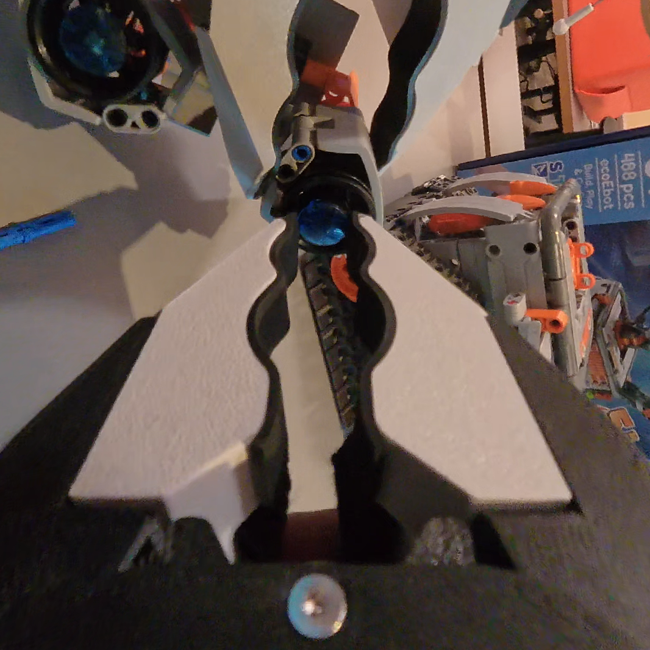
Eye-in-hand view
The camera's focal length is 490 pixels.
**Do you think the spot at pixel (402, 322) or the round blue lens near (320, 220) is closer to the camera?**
the spot at pixel (402, 322)

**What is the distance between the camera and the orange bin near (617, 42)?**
approx. 142.3 cm

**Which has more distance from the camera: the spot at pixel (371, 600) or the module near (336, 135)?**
the module near (336, 135)

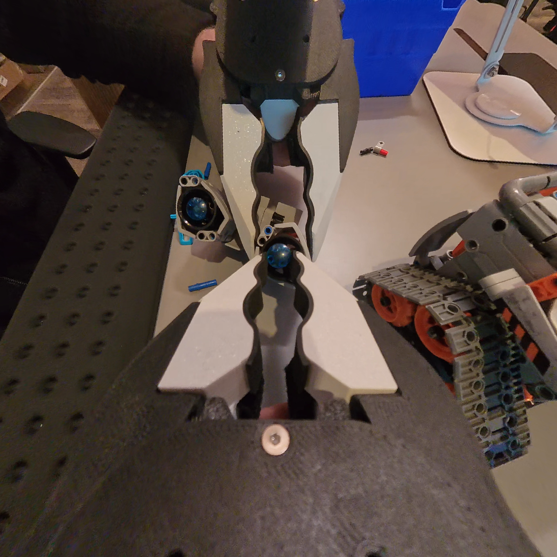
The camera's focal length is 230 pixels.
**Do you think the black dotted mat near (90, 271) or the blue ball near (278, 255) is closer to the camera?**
the blue ball

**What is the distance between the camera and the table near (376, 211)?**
approx. 25.1 cm

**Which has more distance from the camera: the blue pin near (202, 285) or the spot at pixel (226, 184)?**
the blue pin near (202, 285)

